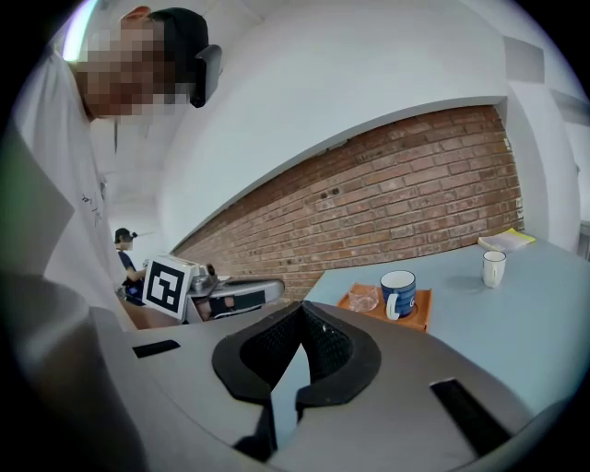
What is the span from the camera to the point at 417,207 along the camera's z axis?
54.1 centimetres

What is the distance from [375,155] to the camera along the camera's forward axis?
0.575 meters

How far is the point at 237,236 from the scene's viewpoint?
4.059 ft

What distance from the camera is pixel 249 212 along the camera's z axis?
3.541ft

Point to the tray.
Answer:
(423, 312)

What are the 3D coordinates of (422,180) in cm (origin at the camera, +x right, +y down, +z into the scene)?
(56.2, -25.9, 49.7)

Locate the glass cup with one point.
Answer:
[363, 297]

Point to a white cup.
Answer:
(495,267)

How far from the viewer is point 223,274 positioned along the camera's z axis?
5.222 ft

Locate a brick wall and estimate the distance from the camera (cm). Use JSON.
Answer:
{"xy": [397, 197], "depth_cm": 57.7}

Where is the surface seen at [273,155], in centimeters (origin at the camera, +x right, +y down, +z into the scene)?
(-15.2, -44.2, 69.1)

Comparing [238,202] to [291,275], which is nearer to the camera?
[291,275]

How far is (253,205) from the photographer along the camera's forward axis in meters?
1.035

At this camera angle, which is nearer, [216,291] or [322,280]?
[216,291]

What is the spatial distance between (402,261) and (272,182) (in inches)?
35.70

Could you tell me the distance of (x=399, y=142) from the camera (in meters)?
0.501

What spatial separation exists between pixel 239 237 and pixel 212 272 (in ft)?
3.655

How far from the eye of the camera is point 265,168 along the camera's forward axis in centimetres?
73.8

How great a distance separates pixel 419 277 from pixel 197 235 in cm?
236.4

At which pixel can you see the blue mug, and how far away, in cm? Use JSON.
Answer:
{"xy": [399, 293], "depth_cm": 23.5}

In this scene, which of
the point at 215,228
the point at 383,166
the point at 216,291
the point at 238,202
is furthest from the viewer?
the point at 215,228

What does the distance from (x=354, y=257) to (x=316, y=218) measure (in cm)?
31.2
